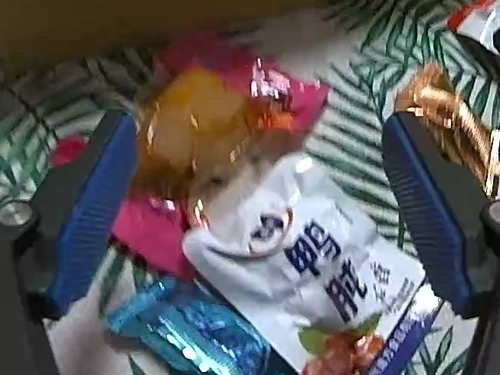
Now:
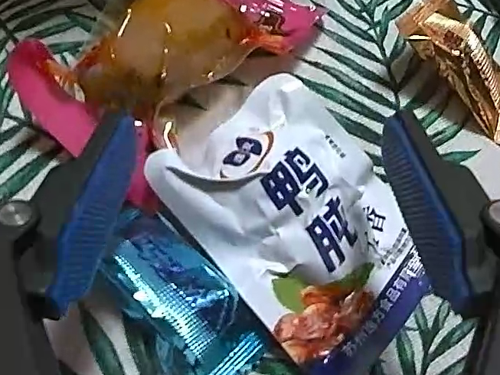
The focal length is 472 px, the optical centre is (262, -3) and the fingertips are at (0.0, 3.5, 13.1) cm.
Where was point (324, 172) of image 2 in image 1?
[337, 240]
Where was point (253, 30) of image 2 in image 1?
[265, 112]
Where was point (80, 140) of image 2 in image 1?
[121, 222]
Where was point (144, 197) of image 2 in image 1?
[181, 268]
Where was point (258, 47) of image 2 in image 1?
[271, 127]
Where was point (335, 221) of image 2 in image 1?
[348, 280]
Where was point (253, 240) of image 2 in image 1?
[280, 300]
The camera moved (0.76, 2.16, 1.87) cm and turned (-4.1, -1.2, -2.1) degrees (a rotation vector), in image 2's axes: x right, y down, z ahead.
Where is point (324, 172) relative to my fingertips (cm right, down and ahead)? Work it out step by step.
Match in image 1: (337, 240)
Lens distortion: too large to triangulate
Estimated depth ~ 12.6 cm
Right of the camera ~ 1.8 cm
Down from the camera ~ 5.0 cm
Offset = (right, down, depth) - fingertips = (1.8, 5.0, 12.6) - (0.0, 3.5, 13.1) = (1.8, 1.5, -0.5) cm
Between the fingers? maybe
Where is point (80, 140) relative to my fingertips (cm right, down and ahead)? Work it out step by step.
Match in image 1: (121, 222)
Lens distortion: noticeable, but triangulation still works here
With the camera's turn undone = (121, 222) rotated by (4.1, 1.2, 2.1) degrees = (129, 176)
Shift in x = 129 - 80 = 49 px
Pixels from centre = 129 - 262 = -133 px
Depth = (focal length * move right - pixels from centre * move ahead) / shift = (472 * 0.76 - (-133) * 1.87) / 49 = (358.72 - (-248.71)) / 49 = 607.43 / 49 = 12.4 cm
Right of the camera ~ -5.3 cm
Down from the camera ~ 4.1 cm
Offset = (right, down, depth) - fingertips = (-5.3, 4.1, 12.4) - (0.0, 3.5, 13.1) = (-5.3, 0.6, -0.7) cm
Between the fingers? no
